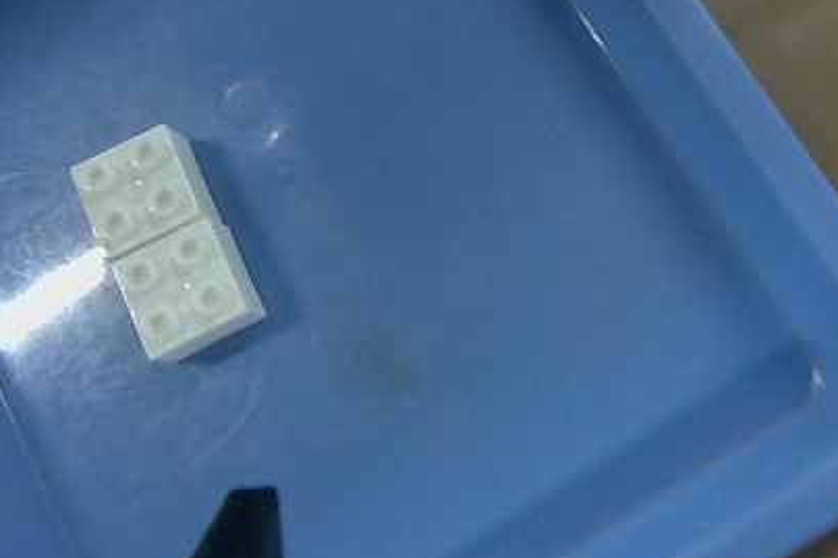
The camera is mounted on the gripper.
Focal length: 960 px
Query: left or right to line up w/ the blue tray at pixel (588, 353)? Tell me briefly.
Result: From the hand's current position, the blue tray at pixel (588, 353) is to the right.
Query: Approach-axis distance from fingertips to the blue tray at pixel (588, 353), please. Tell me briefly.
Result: The axial distance from the jaws to the blue tray at pixel (588, 353) is 13 centimeters.
